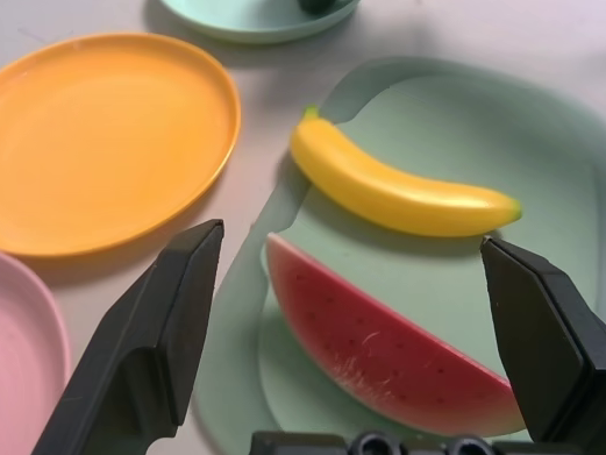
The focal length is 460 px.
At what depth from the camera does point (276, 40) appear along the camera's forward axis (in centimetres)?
36.8

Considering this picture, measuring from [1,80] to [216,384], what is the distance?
28.9cm

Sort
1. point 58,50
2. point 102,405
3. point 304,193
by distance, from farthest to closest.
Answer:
point 58,50
point 304,193
point 102,405

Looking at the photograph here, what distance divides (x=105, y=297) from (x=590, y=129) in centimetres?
32.9

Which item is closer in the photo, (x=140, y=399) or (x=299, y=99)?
(x=140, y=399)

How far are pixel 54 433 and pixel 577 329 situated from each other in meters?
0.088

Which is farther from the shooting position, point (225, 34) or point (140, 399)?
point (225, 34)

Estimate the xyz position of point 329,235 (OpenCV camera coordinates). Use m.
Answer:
(0.016, 0.005, 0.269)

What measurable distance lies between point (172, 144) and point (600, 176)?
280 mm

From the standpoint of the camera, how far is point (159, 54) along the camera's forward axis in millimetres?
354

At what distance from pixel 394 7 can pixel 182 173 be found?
0.819 feet

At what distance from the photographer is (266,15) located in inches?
15.63

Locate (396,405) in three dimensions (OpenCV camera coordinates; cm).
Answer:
(3.8, 7.4, 18.9)

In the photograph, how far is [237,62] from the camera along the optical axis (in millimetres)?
366

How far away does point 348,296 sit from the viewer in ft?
0.596

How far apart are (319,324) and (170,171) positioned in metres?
0.158

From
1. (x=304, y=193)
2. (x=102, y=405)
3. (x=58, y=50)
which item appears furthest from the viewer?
(x=58, y=50)

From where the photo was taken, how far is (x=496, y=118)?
319 millimetres

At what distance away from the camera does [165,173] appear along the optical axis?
298 mm

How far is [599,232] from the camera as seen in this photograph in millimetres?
261

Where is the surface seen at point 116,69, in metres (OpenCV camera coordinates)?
(-0.144, -0.122, 0.355)

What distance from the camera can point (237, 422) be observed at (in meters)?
0.212

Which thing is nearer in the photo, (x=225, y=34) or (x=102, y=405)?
(x=102, y=405)
